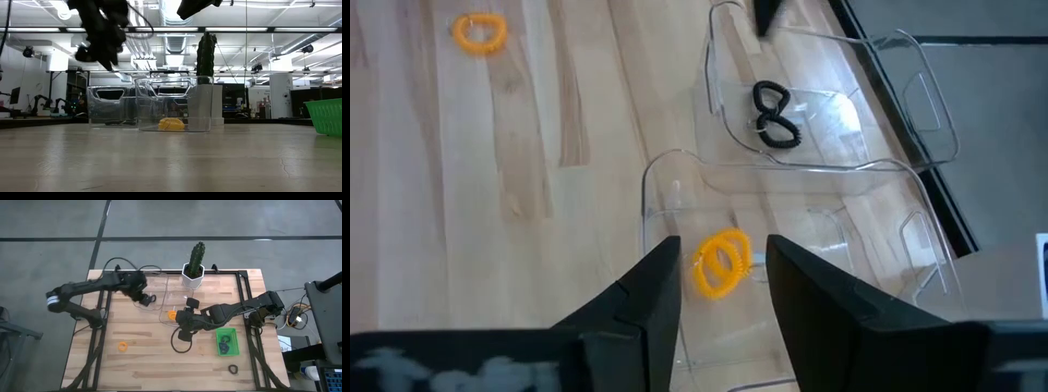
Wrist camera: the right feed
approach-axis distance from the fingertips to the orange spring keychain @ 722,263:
0.20 m
